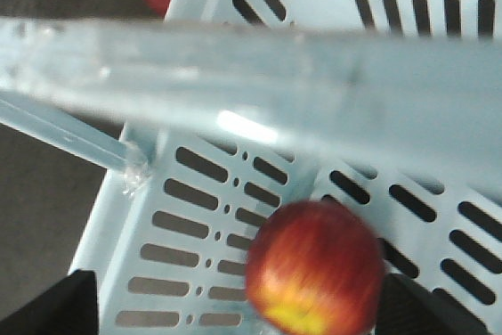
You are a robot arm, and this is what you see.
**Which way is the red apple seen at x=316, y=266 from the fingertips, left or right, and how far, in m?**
0.036 m right.

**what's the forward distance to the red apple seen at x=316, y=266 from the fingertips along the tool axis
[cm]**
Approximately 9.5 cm.

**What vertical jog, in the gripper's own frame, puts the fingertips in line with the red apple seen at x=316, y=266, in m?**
0.039 m down.

